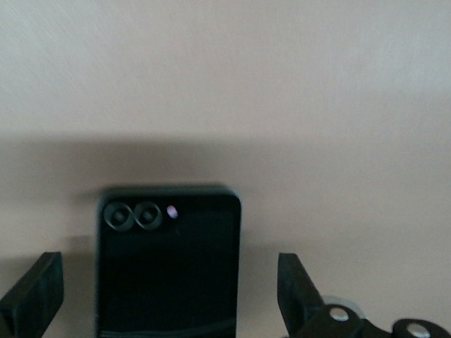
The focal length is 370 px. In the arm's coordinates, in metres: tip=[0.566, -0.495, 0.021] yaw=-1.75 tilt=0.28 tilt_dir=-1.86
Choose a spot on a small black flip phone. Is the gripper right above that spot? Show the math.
Small black flip phone: at (168, 270)
Going straight down, the gripper lands at: (166, 253)
Error right in the image: about 0.001 m
Error up in the image: about -0.009 m
Image right, in the arm's axes = (cos(yaw), sin(yaw)) = (cos(-1.75), sin(-1.75)) = (-0.178, -0.984)
Image up, in the arm's axes = (-sin(yaw), cos(yaw)) = (0.984, -0.178)
Move = error right * image right + error up * image up = 0.001 * (-0.178, -0.984) + (-0.009) * (0.984, -0.178) = (-0.009, 0.001) m
Goal = tip + move = (0.566, -0.495) + (-0.009, 0.001) = (0.557, -0.494) m
Distance to move = sqrt((-0.009)^2 + 0.001^2) = 0.009 m
Lined up (within 0.02 m)? 0.009 < 0.02, so yes
